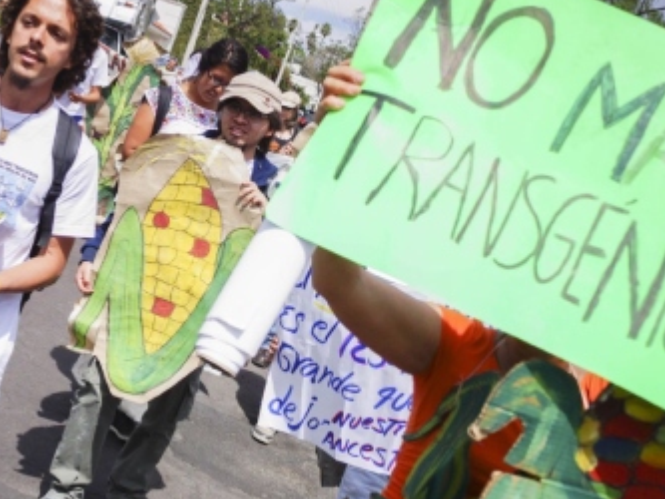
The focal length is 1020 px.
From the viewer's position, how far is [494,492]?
1.60 metres

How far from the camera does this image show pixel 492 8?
5.74 ft

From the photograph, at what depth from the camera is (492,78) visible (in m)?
1.75

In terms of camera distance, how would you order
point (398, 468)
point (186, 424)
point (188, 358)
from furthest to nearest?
1. point (186, 424)
2. point (188, 358)
3. point (398, 468)

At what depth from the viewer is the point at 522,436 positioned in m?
1.63

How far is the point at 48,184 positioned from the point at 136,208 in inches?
53.3

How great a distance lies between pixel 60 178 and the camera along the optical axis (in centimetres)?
293

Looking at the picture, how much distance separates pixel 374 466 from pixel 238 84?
1715mm

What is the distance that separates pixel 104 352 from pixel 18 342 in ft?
8.34

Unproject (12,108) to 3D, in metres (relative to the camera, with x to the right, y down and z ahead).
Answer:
(-0.93, -0.41, 2.90)

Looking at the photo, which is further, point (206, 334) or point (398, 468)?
point (398, 468)

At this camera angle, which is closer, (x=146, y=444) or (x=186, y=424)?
(x=146, y=444)

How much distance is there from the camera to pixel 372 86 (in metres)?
1.73

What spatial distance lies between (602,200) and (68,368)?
502 centimetres

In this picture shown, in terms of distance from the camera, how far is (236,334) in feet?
5.10

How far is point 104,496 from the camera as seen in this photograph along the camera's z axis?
4654 millimetres

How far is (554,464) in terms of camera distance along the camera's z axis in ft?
5.33

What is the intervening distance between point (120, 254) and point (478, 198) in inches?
107

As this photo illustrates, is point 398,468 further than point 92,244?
No

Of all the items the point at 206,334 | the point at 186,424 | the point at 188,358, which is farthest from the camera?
the point at 186,424

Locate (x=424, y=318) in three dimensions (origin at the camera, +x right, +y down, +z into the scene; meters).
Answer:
(0.19, 0.15, 2.18)

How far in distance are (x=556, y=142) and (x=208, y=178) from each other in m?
2.70

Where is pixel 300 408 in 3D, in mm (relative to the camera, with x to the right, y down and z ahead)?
(-141, 695, 4455)
